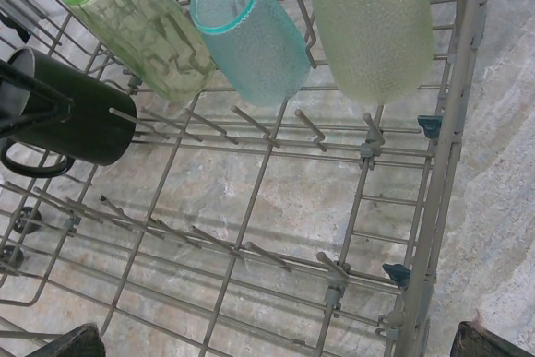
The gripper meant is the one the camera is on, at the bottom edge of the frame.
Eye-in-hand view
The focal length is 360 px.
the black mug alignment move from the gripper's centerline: 7.2 in to the left, then 0.9 in up.
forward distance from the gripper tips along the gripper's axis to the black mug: 8.9 in.
